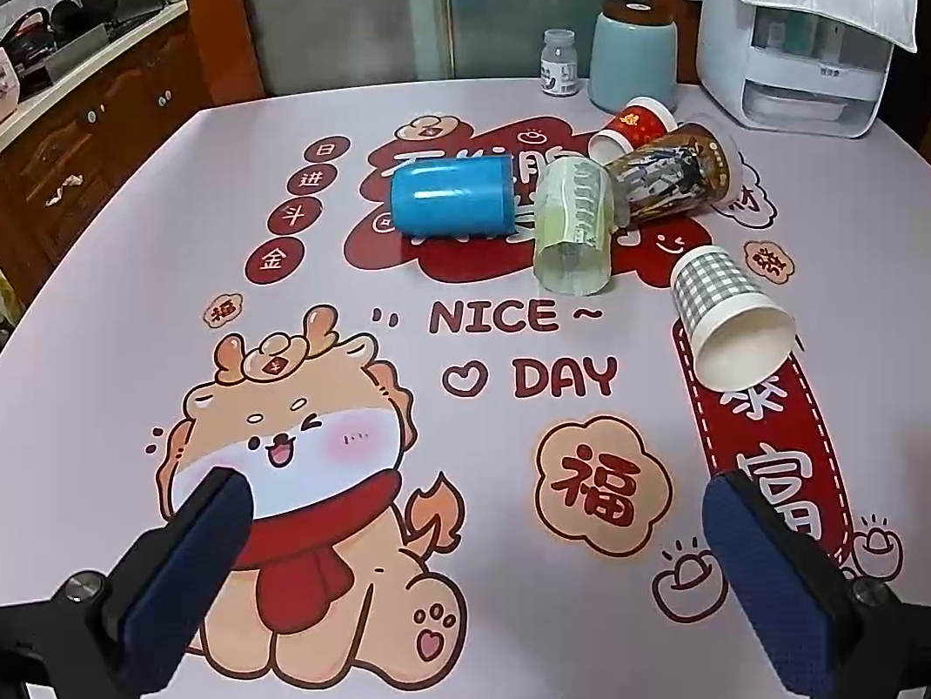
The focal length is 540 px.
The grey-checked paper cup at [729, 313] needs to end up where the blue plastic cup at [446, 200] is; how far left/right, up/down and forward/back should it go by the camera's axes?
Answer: 17.3 centimeters left, 9.2 centimeters up, 12.8 centimeters forward
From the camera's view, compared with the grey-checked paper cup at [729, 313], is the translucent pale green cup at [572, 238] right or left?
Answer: left
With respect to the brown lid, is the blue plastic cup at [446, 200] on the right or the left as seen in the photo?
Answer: left
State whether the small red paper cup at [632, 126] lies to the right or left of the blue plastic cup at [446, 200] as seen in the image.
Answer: right
